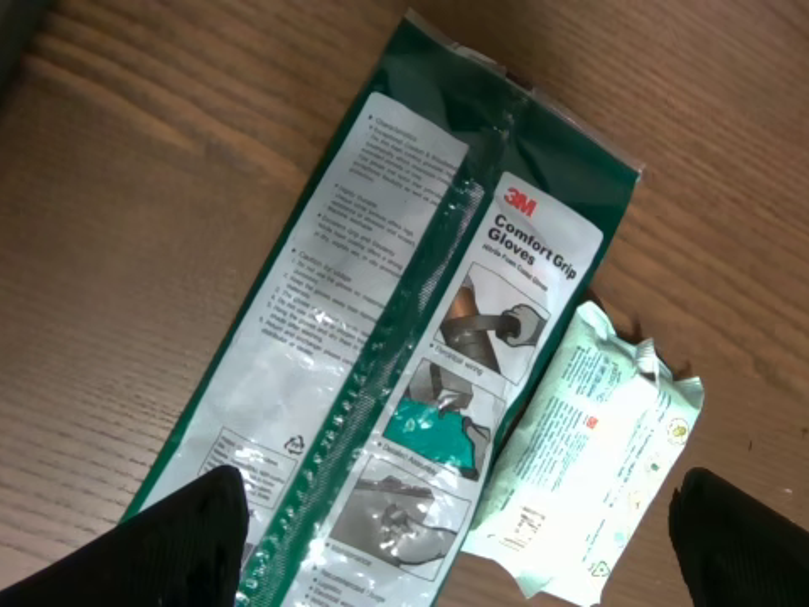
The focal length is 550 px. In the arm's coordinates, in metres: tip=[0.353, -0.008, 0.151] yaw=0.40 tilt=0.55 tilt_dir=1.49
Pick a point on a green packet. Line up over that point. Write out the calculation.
Green packet: at (359, 397)
Spot straight below the gripper: (360, 389)
Gap right in the image ≈ 0.001 m
Gap up in the image ≈ -0.004 m
Image right, in the arm's axes = (cos(yaw), sin(yaw)) = (cos(0.40), sin(0.40)) = (0.921, 0.389)
Image up, in the arm's axes = (-sin(yaw), cos(yaw)) = (-0.389, 0.921)
Move = gap right × image right + gap up × image up = 0.001 × (0.921, 0.389) + (-0.004) × (-0.389, 0.921) = (0.002, -0.003) m
Goal = tip + move = (0.353, -0.008) + (0.002, -0.003) = (0.355, -0.011) m
Distance to move = √(0.002² + (-0.003)²) = 0.004 m
Already lined up (within 0.02 m)? 0.004 < 0.02, so yes
